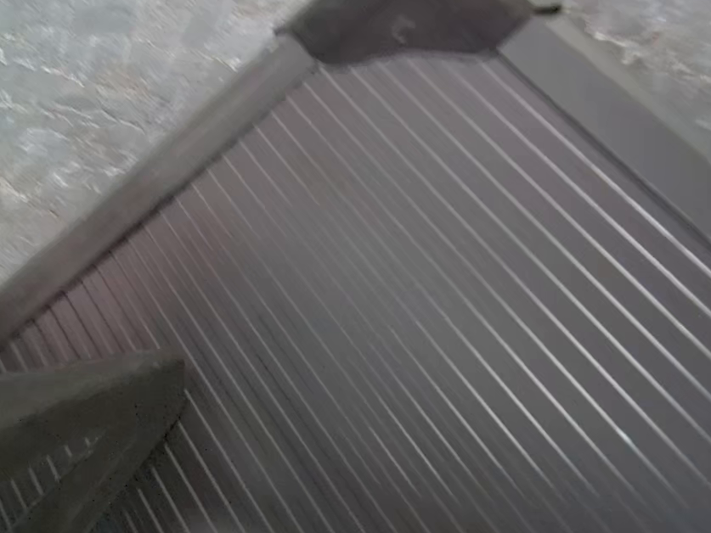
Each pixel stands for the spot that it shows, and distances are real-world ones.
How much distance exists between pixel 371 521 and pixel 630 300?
0.214 feet

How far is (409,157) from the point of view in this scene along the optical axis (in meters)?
0.137

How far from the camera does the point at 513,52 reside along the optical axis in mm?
140

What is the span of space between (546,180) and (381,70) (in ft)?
0.149

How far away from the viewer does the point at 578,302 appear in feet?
0.401

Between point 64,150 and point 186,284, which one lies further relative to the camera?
point 64,150

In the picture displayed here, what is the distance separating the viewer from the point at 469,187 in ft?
0.436

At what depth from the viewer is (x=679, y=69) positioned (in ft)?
0.784

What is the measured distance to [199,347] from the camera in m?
0.130

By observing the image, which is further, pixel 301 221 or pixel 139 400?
pixel 301 221

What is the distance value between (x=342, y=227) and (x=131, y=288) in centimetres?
5.4

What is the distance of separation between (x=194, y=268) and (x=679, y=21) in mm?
211

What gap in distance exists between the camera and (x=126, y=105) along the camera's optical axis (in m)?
0.272

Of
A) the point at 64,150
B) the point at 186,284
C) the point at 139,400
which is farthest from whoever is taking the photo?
the point at 64,150

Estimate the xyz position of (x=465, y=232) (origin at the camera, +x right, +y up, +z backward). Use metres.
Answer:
(0.023, 0.006, -0.130)

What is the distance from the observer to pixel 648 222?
4.93 inches

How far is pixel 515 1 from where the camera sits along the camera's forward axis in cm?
14.2

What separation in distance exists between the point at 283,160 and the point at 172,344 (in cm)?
4.9

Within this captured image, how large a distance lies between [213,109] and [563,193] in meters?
0.085

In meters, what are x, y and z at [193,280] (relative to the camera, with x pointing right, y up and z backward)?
(-0.040, -0.003, -0.135)

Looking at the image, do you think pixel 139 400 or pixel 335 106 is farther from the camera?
pixel 335 106

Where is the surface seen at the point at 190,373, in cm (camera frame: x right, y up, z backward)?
(-3.9, -2.3, -12.8)

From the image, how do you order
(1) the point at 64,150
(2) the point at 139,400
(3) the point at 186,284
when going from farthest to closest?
(1) the point at 64,150
(3) the point at 186,284
(2) the point at 139,400
